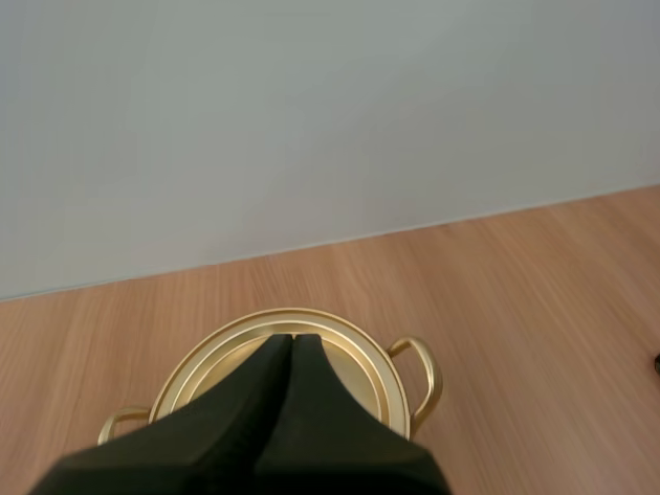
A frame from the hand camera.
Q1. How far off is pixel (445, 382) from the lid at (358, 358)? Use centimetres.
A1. 9.9

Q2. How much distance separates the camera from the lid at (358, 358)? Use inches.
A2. 11.5

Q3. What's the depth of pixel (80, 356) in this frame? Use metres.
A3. 0.386

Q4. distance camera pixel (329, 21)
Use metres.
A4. 0.294

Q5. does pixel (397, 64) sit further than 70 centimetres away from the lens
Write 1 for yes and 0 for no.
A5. 0

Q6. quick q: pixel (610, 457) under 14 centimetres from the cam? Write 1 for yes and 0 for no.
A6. 0

